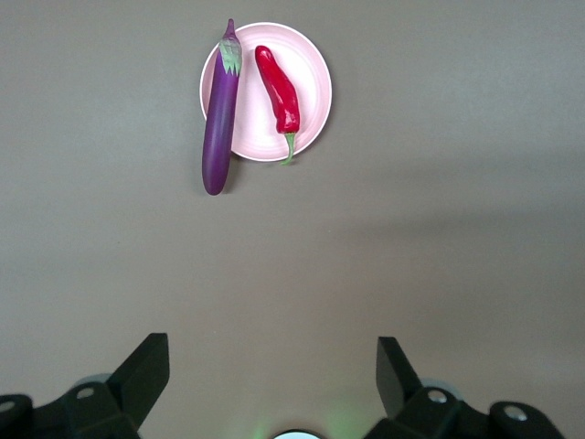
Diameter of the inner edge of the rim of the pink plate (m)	0.185
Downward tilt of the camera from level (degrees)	77
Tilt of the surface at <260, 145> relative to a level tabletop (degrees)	22
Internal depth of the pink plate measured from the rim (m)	0.022
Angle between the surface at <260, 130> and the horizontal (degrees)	2
